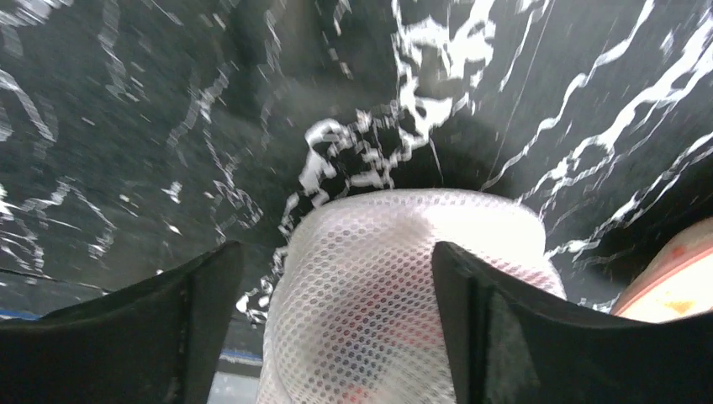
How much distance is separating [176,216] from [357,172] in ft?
0.387

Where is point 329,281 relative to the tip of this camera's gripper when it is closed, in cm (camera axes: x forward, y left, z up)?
(1.3, 0.4, -1.6)

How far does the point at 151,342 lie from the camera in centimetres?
8.0

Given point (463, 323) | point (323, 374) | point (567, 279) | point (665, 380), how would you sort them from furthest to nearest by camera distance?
point (567, 279)
point (323, 374)
point (463, 323)
point (665, 380)

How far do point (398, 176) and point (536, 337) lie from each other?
144mm

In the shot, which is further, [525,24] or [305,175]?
[305,175]

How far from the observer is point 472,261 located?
0.377 ft

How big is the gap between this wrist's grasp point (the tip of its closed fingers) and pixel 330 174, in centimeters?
6.5

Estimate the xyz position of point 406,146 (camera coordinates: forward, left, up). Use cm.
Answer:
(19.2, -2.6, 3.1)

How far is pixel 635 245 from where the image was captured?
25.9 cm

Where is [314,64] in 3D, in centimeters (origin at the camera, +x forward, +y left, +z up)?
(15.9, 1.9, 6.2)

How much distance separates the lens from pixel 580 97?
17.4cm

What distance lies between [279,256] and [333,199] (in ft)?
0.227

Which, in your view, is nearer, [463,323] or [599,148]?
[463,323]

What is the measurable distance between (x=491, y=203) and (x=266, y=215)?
13.2cm

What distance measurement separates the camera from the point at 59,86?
16.3 centimetres

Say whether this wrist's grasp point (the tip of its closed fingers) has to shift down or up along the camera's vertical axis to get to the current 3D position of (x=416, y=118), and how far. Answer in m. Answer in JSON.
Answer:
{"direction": "up", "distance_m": 0.060}

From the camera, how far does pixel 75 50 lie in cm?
15.2

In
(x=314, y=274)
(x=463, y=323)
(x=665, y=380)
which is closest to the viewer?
(x=665, y=380)

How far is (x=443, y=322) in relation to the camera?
5.25 inches

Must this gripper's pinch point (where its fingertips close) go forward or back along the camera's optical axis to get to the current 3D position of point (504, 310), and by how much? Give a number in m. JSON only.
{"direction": "back", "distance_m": 0.067}

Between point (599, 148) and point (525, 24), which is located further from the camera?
point (599, 148)

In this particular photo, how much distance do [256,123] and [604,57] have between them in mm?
163

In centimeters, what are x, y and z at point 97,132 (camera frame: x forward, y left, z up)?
(18.1, 13.0, 3.7)

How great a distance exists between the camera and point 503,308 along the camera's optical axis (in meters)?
0.083

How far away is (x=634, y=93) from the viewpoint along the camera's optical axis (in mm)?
173
